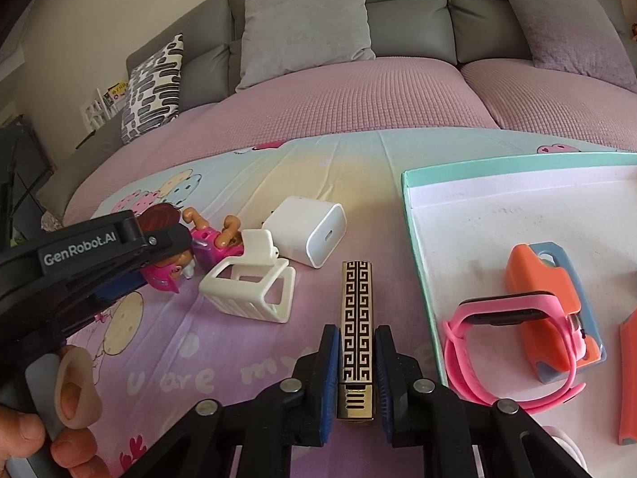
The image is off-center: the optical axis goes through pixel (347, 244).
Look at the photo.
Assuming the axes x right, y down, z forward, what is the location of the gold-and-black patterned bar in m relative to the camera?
(0.002, 0.021, 0.121)
